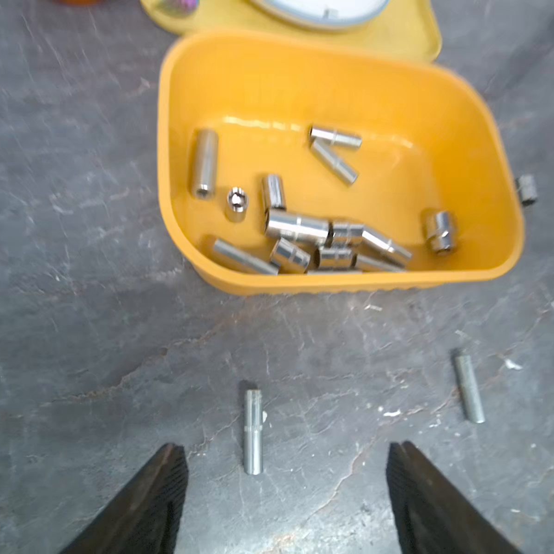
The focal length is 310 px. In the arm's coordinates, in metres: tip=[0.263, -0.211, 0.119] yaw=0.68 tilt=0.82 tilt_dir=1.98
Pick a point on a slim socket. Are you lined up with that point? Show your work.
Slim socket: at (252, 431)
Going straight down, the gripper lands at: (237, 419)
Gap right in the image ≈ 0.008 m
Gap up in the image ≈ -0.006 m
Image right, in the arm's axes = (cos(yaw), sin(yaw)) = (cos(0.68), sin(0.68)) = (0.778, 0.629)
Image up, in the arm's axes = (-sin(yaw), cos(yaw)) = (-0.629, 0.778)
Move = gap right * image right + gap up * image up = 0.008 * (0.778, 0.629) + (-0.006) * (-0.629, 0.778) = (0.010, 0.000) m
Target = tip + move = (0.263, -0.211) + (0.010, 0.000) = (0.273, -0.211) m
Distance to move = sqrt(0.010^2 + 0.000^2) = 0.010 m
Lined up (within 0.02 m)? 0.010 < 0.02, so yes
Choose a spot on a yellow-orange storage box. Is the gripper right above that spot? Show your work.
Yellow-orange storage box: at (277, 72)
Going straight down, the gripper lands at: (237, 419)
Gap right in the image ≈ 0.013 m
Gap up in the image ≈ 0.224 m
Image right, in the arm's axes = (cos(yaw), sin(yaw)) = (cos(0.68), sin(0.68)) = (0.778, 0.629)
Image up, in the arm's axes = (-sin(yaw), cos(yaw)) = (-0.629, 0.778)
Move = gap right * image right + gap up * image up = 0.013 * (0.778, 0.629) + 0.224 * (-0.629, 0.778) = (-0.131, 0.182) m
Target = tip + move = (0.263, -0.211) + (-0.131, 0.182) = (0.132, -0.029) m
Distance to move = sqrt((-0.131)^2 + 0.182^2) = 0.224 m
Lined up (within 0.02 m)? 0.224 >= 0.02, so no
